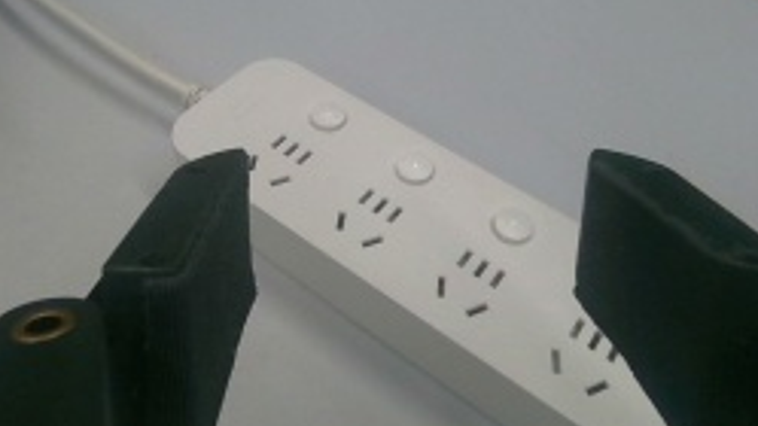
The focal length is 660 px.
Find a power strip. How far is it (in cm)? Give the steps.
Position in the image: (427, 247)
Edges: (381, 340), (494, 178)
Apparent size = √((494 - 381)² + (340 - 178)²) = 198 px
Actual size ≈ 7.3 cm
Depth = focal length · actual size / apparent size = 660 · 7.3 / 198 = 24.3 cm
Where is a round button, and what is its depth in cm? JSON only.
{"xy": [512, 223], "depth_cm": 23.4}
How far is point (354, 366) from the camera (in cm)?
23.2
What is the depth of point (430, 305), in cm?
21.3
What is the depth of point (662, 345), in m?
0.083
